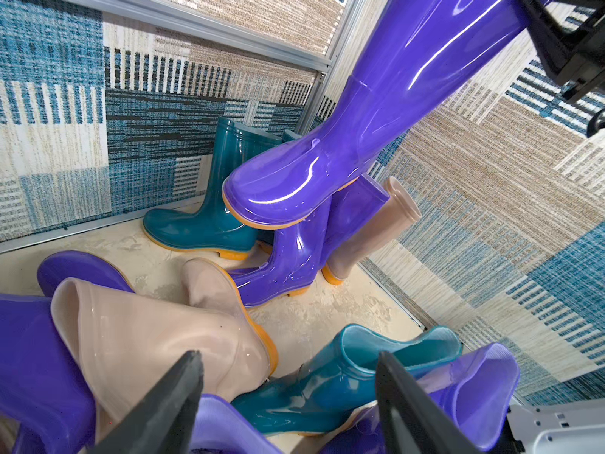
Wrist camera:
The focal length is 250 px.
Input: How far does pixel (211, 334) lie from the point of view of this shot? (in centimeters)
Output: 32.2cm
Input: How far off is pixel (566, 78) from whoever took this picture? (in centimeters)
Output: 23.9cm
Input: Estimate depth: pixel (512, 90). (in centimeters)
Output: 53.6cm
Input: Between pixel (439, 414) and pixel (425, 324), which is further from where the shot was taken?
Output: pixel (425, 324)
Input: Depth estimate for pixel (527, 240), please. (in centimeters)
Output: 59.2cm
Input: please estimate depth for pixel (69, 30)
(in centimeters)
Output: 32.7cm
